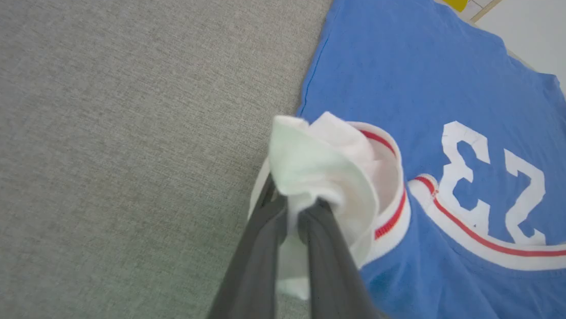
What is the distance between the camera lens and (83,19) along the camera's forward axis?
0.136 m

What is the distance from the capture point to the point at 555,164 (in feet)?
0.841

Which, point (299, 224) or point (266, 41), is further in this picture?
point (266, 41)

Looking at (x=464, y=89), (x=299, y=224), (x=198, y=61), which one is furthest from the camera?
(x=464, y=89)

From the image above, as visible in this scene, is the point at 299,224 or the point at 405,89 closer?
the point at 299,224

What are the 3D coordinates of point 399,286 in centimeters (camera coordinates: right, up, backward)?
(6.3, -6.9, -13.5)

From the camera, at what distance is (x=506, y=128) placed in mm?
240

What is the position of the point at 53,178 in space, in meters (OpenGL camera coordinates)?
(-0.108, -0.009, -0.114)

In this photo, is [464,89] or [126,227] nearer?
[126,227]

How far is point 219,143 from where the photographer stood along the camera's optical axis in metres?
0.141

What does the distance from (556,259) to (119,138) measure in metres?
0.336

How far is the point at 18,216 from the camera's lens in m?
0.107

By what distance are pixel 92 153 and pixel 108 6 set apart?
9.3 cm

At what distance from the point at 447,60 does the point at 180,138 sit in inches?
10.32

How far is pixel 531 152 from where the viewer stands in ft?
0.801

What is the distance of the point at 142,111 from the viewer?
0.435 ft

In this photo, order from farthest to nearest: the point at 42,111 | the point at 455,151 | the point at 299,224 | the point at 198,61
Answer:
the point at 455,151 > the point at 198,61 > the point at 42,111 > the point at 299,224

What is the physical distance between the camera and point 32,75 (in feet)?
0.395

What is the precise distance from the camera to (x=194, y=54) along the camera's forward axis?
0.151 m

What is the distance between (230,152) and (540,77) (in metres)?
0.455

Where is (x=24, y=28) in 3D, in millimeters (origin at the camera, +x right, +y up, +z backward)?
(-141, 71, -125)

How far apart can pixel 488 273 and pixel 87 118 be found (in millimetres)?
273

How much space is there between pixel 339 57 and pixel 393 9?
11.2 cm
